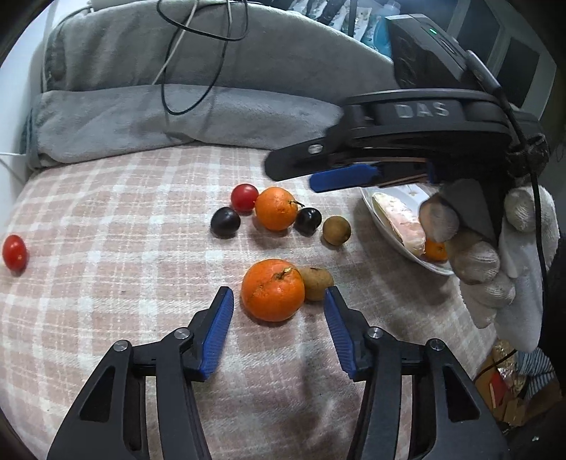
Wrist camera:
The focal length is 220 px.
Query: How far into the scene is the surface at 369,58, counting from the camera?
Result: around 23.8 cm
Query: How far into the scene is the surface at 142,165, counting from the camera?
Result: around 19.8 cm
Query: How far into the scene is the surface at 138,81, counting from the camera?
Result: around 19.0 cm
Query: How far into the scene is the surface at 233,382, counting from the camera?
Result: around 10.6 cm
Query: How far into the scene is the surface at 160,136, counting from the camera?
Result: around 21.9 cm
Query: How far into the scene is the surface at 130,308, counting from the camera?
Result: around 11.2 cm
